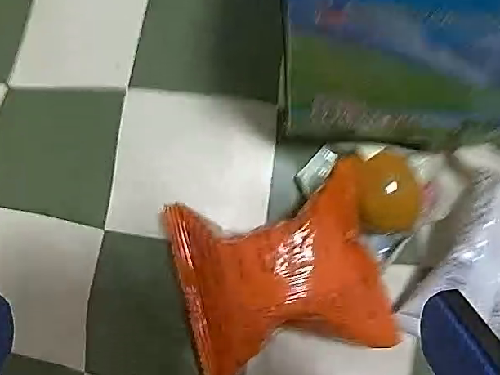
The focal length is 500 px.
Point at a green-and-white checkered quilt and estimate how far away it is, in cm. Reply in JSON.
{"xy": [54, 55], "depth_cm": 26.8}
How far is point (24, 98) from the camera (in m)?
0.262
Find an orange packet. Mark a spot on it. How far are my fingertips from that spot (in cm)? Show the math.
Where the fingertips would meet: at (211, 277), depth ~ 13.1 cm
Orange packet: at (308, 269), depth ~ 19.4 cm
Ahead = object depth - fingertip depth = 19.4 - 13.1 = 6.3 cm
Right of the fingertips ~ 3.9 cm
Down from the fingertips ~ 1.4 cm
Total distance = sqrt(ahead**2 + right**2 + down**2) = sqrt(6.3**2 + 3.9**2 + 1.4**2) = 7.5 cm
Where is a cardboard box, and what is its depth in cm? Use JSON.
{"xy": [412, 55], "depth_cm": 16.4}
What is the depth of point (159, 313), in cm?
21.3
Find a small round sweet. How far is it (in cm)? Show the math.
Position in the image: (390, 195)
Opposite edges: (390, 149), (390, 233)
Size in pixels = 233 - 149 = 84 px
Real size ~ 3.8 cm
Distance from the camera = focal length * real size / size in pixels = 500 * 3.8 / 84 = 22.6 cm
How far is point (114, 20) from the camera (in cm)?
27.1
